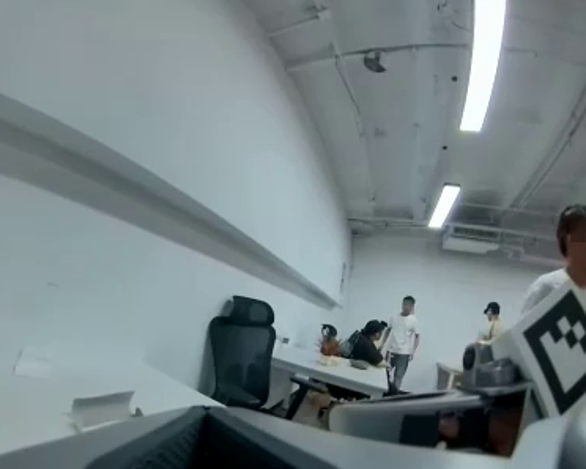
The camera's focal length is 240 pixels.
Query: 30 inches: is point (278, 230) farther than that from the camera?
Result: yes
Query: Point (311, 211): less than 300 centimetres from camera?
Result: yes
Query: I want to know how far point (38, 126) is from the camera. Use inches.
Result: 15.8 inches
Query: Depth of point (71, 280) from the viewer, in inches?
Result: 20.4 inches
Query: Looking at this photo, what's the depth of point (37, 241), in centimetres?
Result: 42.9 centimetres
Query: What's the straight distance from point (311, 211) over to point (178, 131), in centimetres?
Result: 164.0 centimetres
